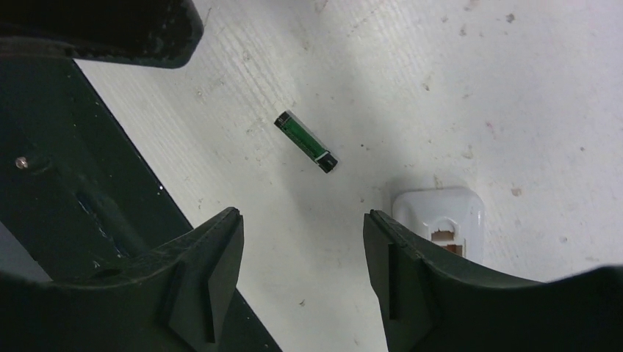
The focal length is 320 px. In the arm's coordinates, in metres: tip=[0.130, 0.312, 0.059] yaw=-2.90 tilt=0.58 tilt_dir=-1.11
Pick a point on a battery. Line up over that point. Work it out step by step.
Battery: pixel (289, 124)
Where the gripper would land: (315, 180)
Offset right in the image ≈ -0.014 m
Offset up in the image ≈ 0.035 m
Image right, in the arm's axes = (cos(yaw), sin(yaw)) = (cos(-2.90), sin(-2.90)) = (-0.971, -0.239)
Image up, in the arm's axes = (-sin(yaw), cos(yaw)) = (0.239, -0.971)
Move = offset right × image right + offset up × image up = -0.014 × (-0.971, -0.239) + 0.035 × (0.239, -0.971) = (0.022, -0.031) m
Target = tip + move = (0.130, 0.312) + (0.022, -0.031) = (0.152, 0.281) m
Distance to move = √(0.022² + (-0.031)²) = 0.038 m
Lined up to begin with (within 0.02 m)? 0.038 ≥ 0.02, so no
